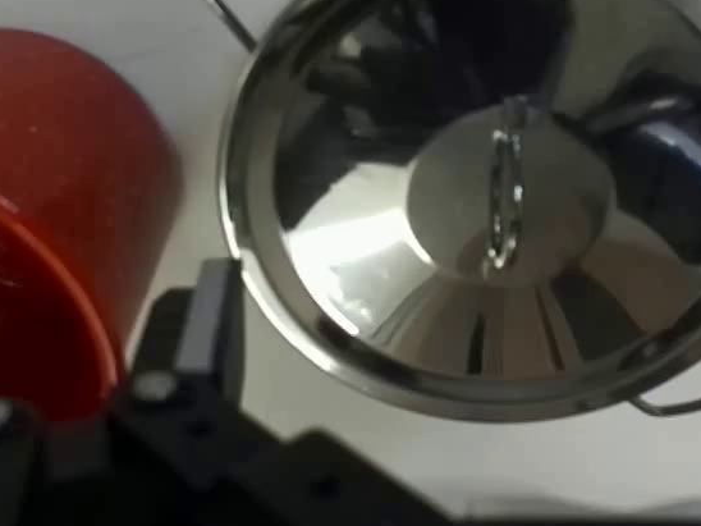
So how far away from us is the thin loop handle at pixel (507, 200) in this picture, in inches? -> roughly 6.5 in
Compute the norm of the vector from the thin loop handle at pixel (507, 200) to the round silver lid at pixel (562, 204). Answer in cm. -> roughly 0.9 cm
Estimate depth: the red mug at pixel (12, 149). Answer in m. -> roughly 0.172 m
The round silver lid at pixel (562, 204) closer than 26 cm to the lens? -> yes
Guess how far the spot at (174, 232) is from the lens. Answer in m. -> roughly 0.251 m
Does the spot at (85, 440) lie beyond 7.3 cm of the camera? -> yes
